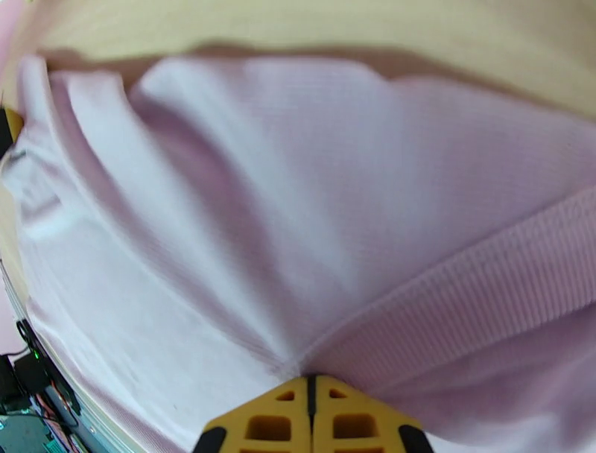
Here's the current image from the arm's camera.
Distance, the surface at (276, 317) to the surface at (224, 305)?
0.020 metres
Quick one: depth of the surface at (443, 215)?
0.069 metres
How far away does the surface at (224, 305) sit from the point where this was shot?
0.103 metres
What's the distance from my viewpoint to the surface at (535, 254)?
0.060 metres
